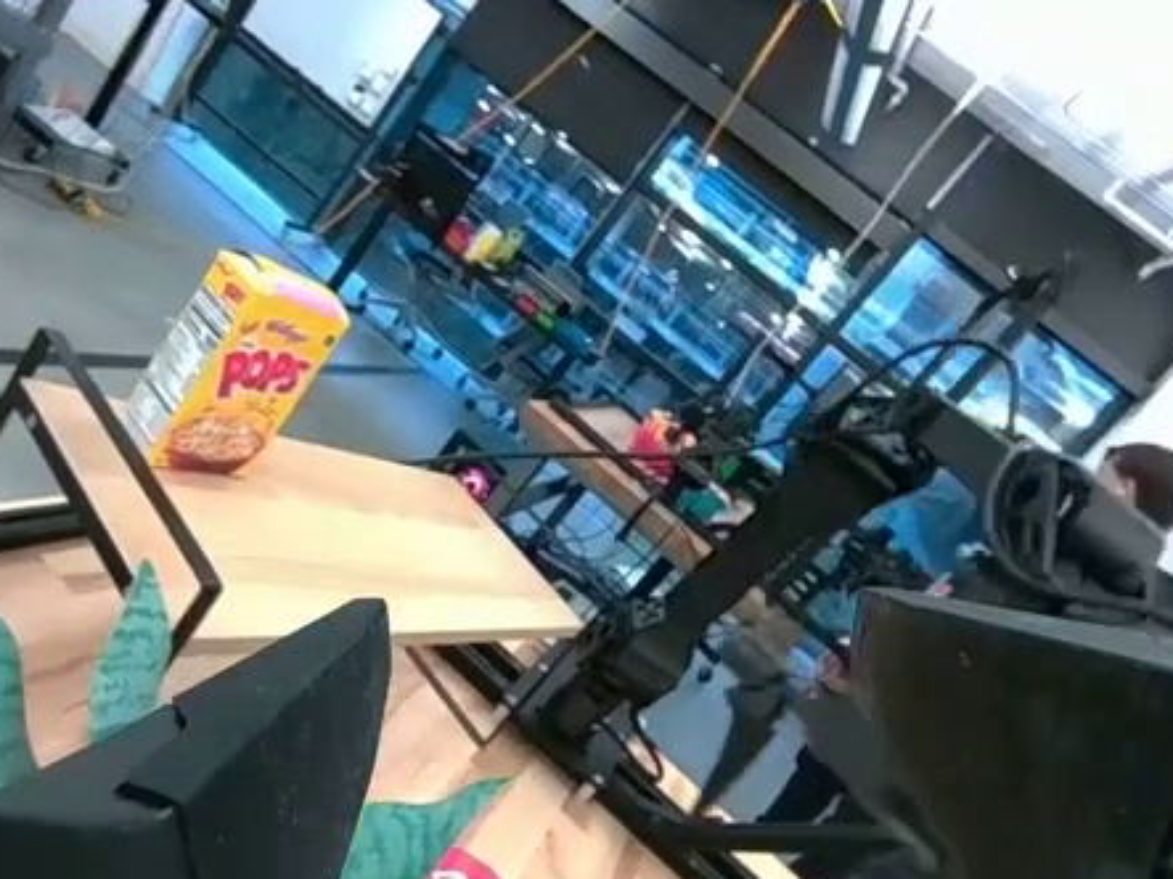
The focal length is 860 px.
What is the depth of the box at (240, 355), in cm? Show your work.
Actual size ~ 13.0 cm
Edge pixels: (168, 467), (294, 274)
Apparent size = sqrt((294 - 168)**2 + (467 - 274)**2) = 230 px
Distance from the camera = focal length * actual size / apparent size = 860 * 13.0 / 230 = 48.6 cm
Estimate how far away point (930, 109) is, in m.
3.384
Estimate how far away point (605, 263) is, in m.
3.531
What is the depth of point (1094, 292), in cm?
335.4
